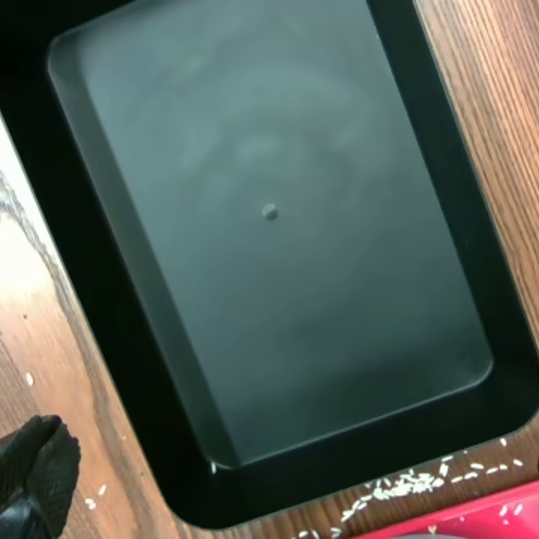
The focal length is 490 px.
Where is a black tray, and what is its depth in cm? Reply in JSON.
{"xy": [237, 136], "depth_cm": 25.4}
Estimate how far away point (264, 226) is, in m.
0.26
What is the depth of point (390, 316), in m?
0.26
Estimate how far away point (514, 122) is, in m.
0.25
